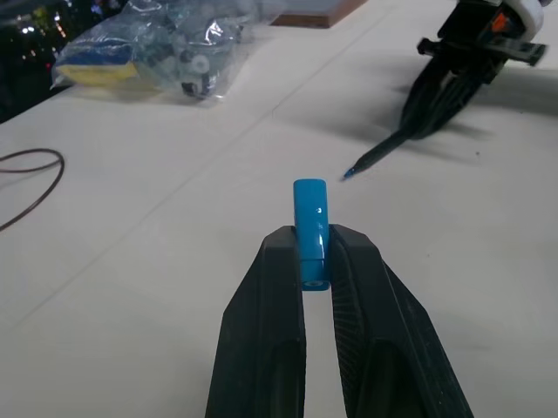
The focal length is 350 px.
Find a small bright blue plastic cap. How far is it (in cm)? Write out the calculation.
Location: (309, 191)
Edges: (309, 179), (314, 290)
Span in pixels = √((314 − 309)² + (290 − 179)²) = 111 px
True span ≈ 3.2 cm
Depth = focal length × true span ÷ span in pixels = 350 × 3.2 ÷ 111 = 10.1 cm
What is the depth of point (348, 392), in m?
0.07
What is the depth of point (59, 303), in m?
0.24
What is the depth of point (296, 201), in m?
0.10
